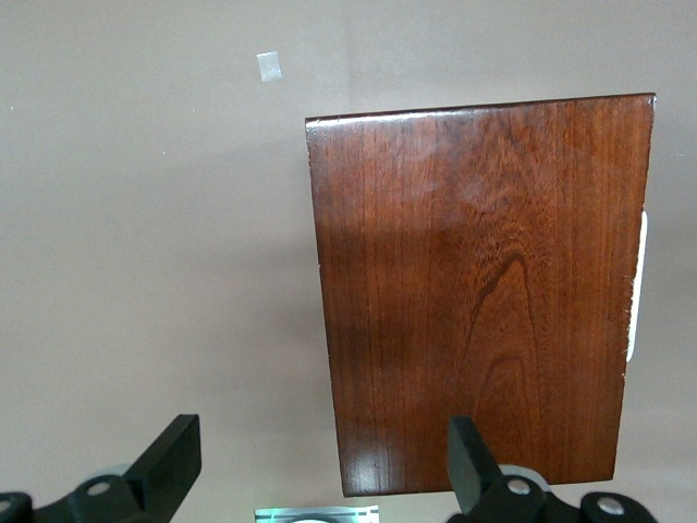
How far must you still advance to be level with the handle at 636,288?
181mm
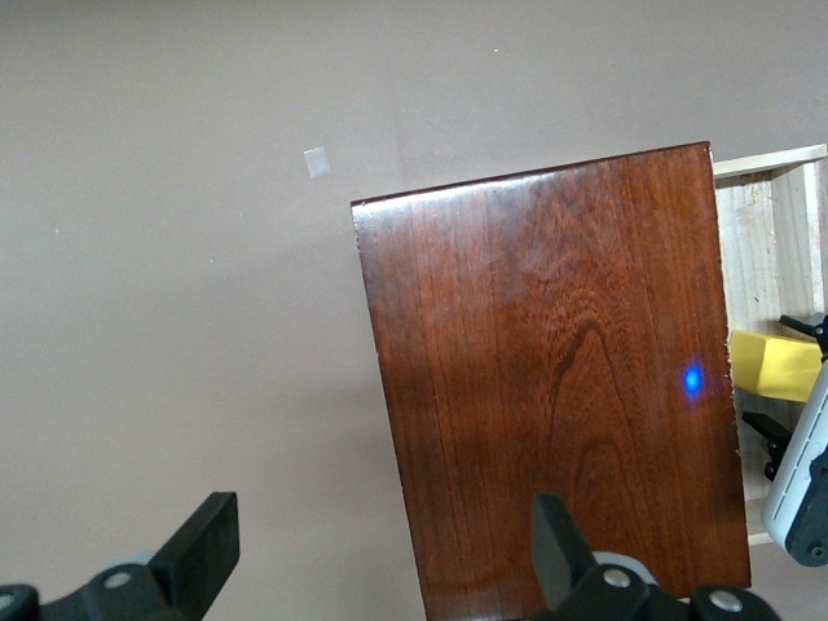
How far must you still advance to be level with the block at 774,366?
239mm
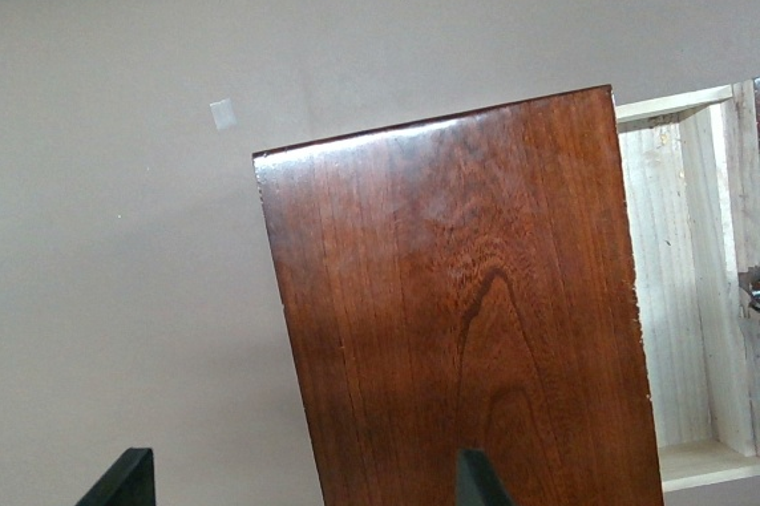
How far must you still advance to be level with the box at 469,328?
212mm
